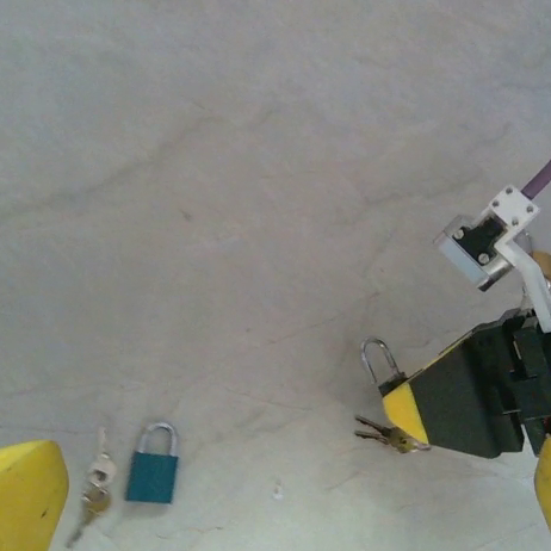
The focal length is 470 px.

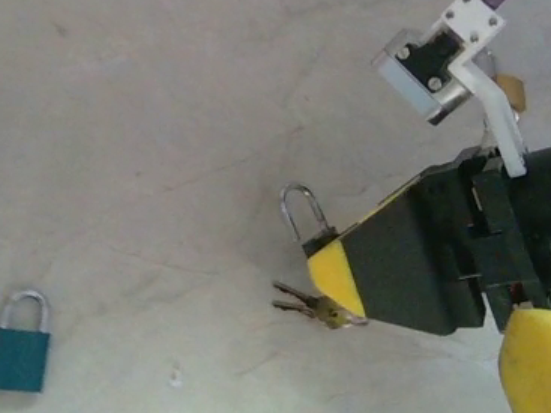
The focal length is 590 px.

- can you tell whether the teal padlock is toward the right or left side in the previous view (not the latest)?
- Left
